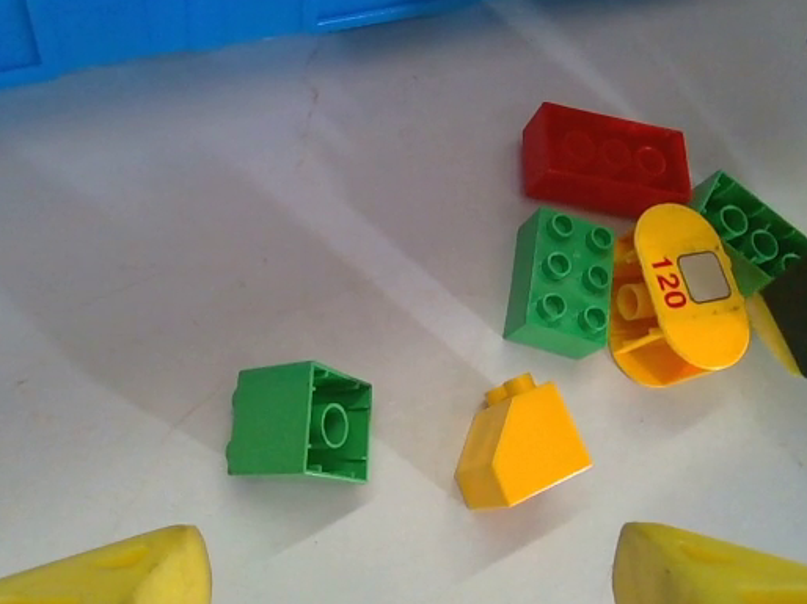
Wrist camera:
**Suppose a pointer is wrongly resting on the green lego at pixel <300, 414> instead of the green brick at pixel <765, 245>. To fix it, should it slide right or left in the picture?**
right

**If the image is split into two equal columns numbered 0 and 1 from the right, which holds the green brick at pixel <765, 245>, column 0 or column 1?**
column 0

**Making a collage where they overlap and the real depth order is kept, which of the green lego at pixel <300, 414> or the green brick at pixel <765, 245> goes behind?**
the green brick

